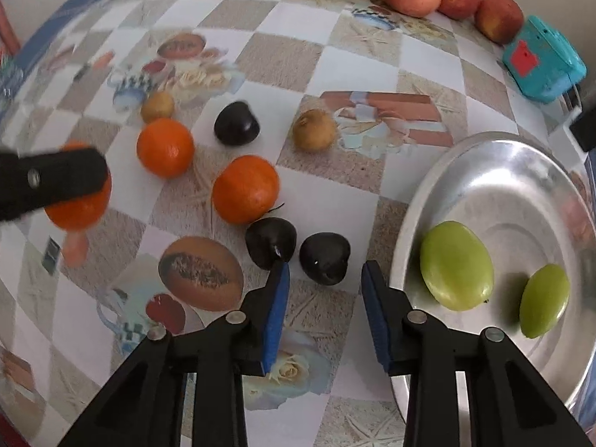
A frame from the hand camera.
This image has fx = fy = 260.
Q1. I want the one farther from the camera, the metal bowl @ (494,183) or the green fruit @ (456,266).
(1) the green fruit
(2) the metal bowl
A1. (2) the metal bowl

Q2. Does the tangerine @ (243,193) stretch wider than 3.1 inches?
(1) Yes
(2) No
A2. (2) No

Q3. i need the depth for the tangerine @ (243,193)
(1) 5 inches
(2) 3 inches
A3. (1) 5 inches

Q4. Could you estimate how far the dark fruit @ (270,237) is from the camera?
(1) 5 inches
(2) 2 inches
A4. (1) 5 inches

